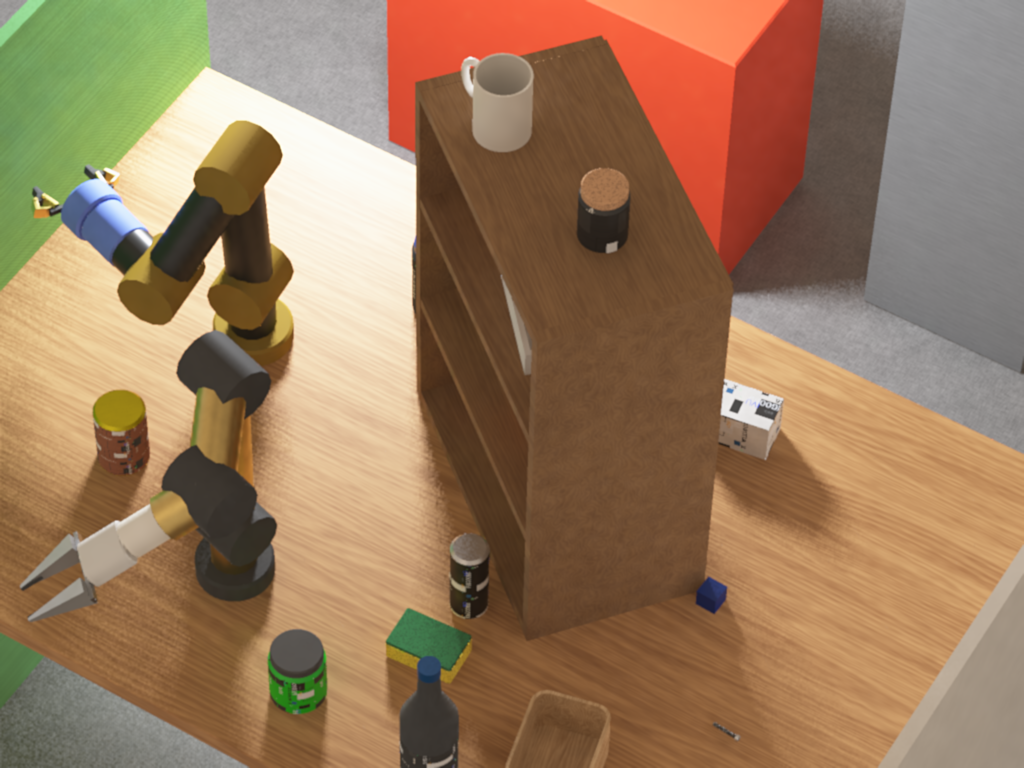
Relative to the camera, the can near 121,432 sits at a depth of 5.1 m.
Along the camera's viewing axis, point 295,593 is 5.1 m out.
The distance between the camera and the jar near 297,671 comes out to 4.9 m.
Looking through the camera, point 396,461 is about 5.2 m away.
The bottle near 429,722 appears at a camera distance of 4.7 m.
